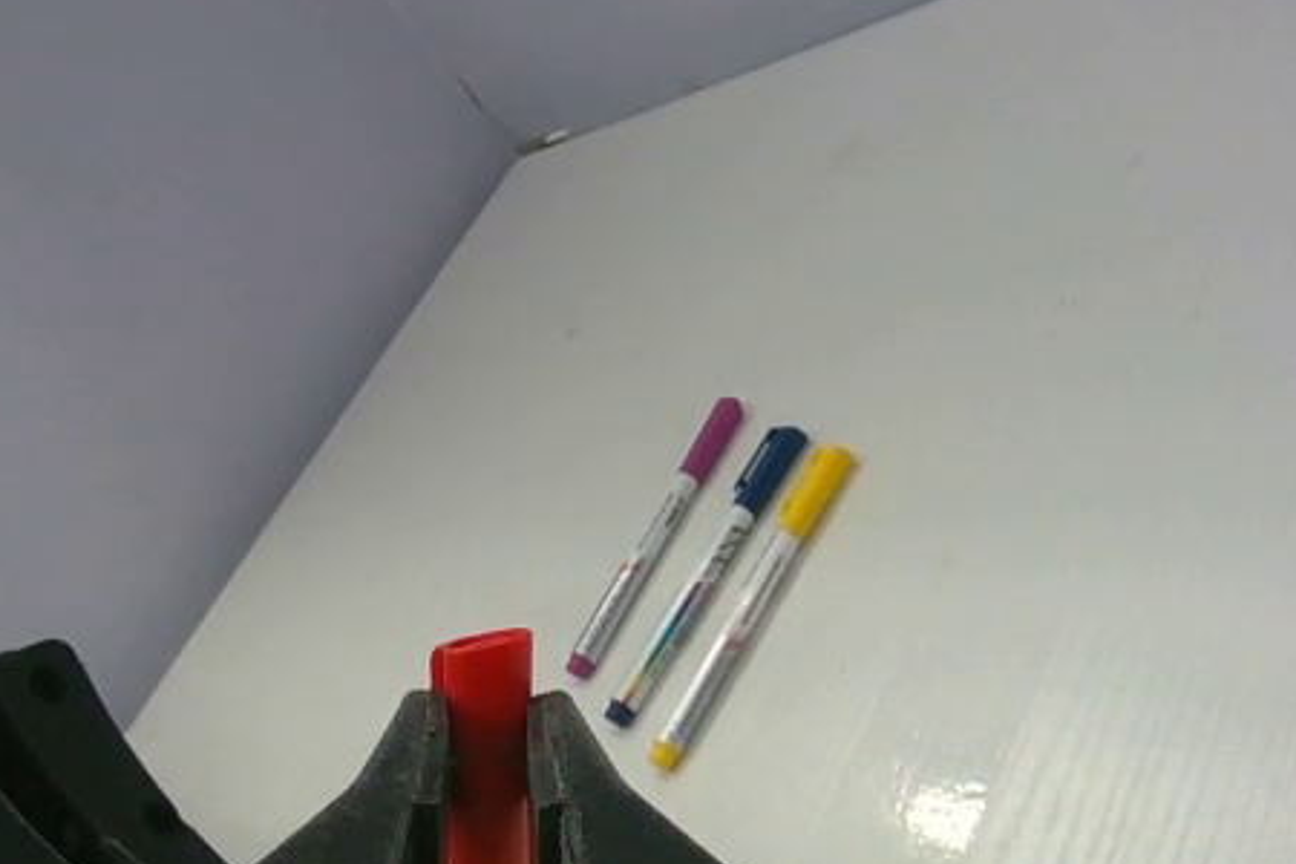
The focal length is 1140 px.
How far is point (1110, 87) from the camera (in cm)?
45.9
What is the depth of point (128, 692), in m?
0.795
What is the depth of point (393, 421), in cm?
76.5
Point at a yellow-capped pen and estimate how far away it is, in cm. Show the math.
Position in the image: (830, 465)
Edges: (653, 763), (839, 448)
Apparent size = sqrt((839 - 653)^2 + (763 - 448)^2) = 366 px
True size: about 13.9 cm
Depth = focal length * true size / apparent size = 1140 * 13.9 / 366 = 43.3 cm
